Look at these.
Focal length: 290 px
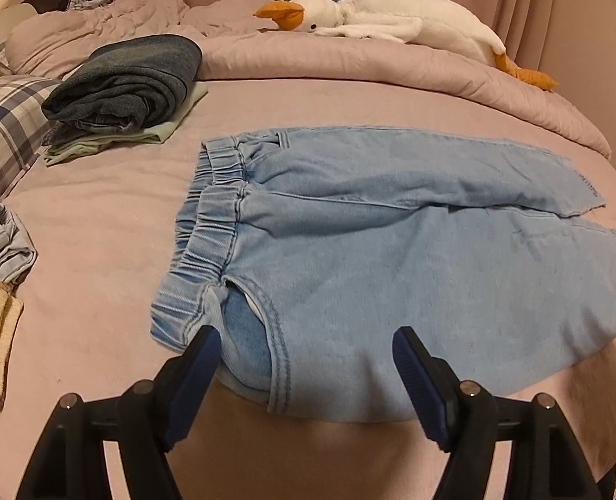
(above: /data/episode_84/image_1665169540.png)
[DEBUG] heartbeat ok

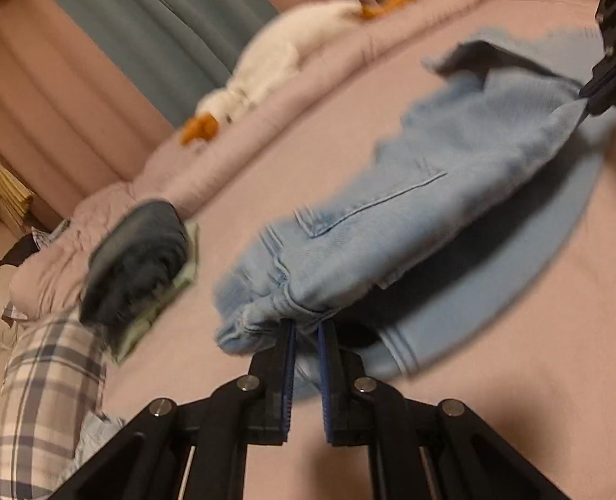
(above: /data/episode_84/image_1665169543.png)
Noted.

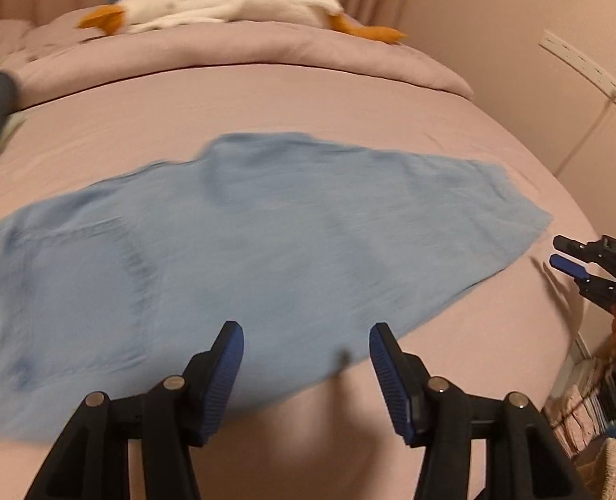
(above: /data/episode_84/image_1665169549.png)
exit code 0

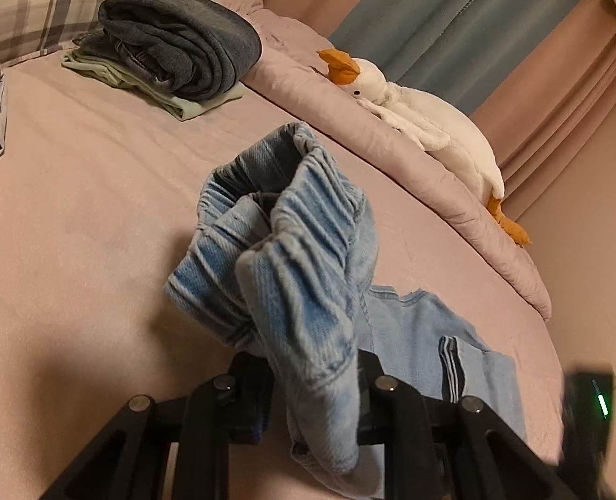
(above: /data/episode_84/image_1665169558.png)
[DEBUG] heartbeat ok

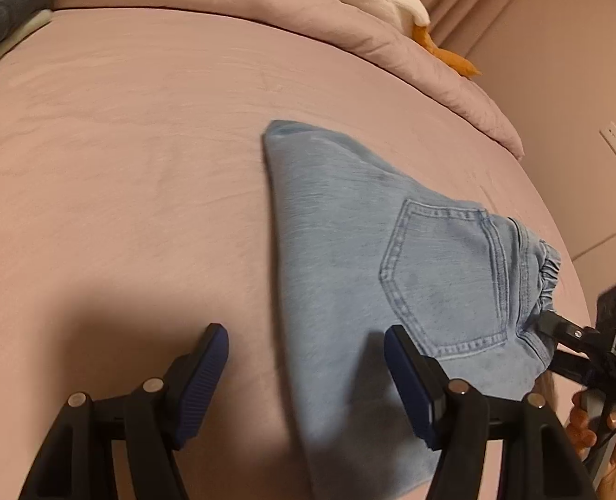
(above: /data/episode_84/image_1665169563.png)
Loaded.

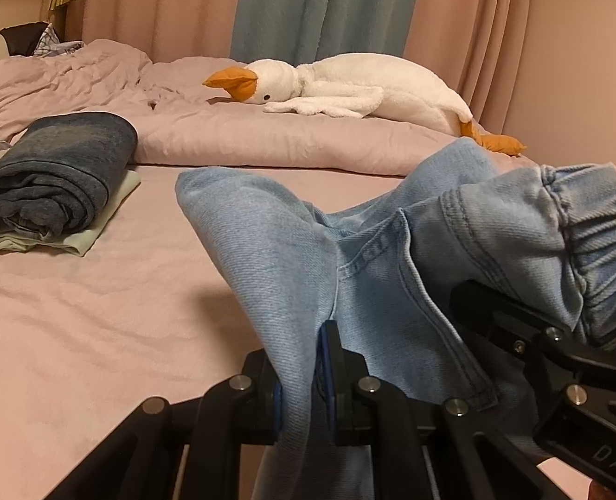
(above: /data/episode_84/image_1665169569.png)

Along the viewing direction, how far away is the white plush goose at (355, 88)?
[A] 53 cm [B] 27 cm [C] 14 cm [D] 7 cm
A
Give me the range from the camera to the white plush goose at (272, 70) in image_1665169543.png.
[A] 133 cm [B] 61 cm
B
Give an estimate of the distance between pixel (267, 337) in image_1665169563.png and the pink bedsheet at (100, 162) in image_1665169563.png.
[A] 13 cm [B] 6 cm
A
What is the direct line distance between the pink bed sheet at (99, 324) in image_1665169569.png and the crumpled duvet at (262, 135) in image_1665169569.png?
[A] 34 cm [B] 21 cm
A
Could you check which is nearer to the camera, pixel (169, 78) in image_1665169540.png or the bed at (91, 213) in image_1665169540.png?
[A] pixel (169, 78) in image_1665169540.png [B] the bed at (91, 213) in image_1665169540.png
B
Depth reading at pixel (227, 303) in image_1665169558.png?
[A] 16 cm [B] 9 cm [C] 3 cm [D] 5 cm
B
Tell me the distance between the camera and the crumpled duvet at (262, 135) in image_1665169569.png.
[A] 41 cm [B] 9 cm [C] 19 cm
A
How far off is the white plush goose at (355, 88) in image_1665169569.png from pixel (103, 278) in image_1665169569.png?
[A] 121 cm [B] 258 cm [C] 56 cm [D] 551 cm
C
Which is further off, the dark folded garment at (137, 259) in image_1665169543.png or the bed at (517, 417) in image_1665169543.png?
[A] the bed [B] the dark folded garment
B
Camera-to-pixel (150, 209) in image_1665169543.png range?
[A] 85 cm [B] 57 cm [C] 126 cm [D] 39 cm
D
